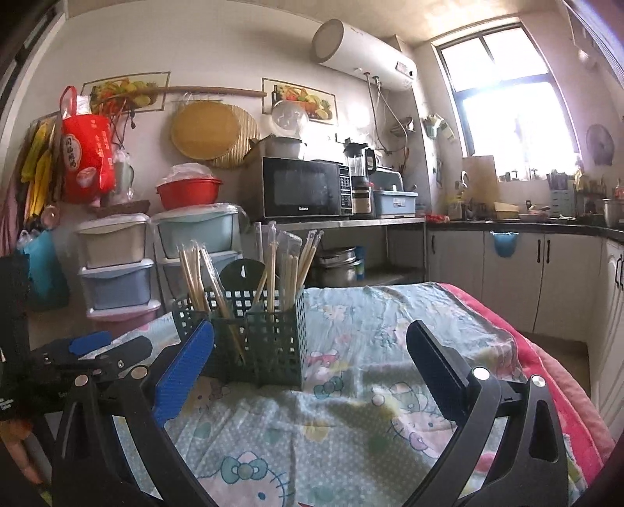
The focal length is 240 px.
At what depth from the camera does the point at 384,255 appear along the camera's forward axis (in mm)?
1809

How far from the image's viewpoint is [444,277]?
55.89 inches

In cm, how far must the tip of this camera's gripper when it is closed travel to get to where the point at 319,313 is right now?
41.2

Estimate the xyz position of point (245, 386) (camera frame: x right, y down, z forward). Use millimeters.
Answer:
(-84, 170, 274)

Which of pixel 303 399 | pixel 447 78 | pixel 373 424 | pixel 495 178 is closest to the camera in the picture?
pixel 373 424

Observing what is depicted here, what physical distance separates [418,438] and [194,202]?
3.072ft

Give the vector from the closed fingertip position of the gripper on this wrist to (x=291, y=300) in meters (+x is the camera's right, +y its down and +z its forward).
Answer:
(-0.021, 0.012, 0.132)

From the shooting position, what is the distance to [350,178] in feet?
3.780

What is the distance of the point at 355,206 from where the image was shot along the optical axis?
120.3 cm

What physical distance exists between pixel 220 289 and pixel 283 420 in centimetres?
18.7

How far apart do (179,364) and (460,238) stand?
5.189 feet

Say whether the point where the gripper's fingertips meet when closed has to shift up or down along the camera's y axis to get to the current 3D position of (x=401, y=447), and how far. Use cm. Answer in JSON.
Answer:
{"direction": "down", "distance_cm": 13.4}

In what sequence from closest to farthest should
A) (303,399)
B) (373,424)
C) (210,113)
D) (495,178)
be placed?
1. (373,424)
2. (303,399)
3. (210,113)
4. (495,178)

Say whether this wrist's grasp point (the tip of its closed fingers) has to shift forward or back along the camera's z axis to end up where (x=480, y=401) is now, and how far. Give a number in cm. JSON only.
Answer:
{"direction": "back", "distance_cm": 8.1}

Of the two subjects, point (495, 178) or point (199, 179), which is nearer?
point (199, 179)

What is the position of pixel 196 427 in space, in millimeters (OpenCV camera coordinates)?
(-122, 183, 187)

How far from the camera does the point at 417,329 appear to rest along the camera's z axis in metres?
0.094

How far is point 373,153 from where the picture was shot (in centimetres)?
121.4

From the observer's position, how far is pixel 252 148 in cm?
100.3

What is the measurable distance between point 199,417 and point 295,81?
178.2 cm

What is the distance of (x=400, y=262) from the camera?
5.629ft

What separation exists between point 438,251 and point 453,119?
1.259m

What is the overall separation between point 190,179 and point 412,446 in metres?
0.946

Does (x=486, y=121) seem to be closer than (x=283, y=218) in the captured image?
No

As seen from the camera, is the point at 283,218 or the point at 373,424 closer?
the point at 373,424

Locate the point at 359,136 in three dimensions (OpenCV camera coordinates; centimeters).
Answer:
(37.8, -91.3, 163.8)

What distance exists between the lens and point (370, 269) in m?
1.662
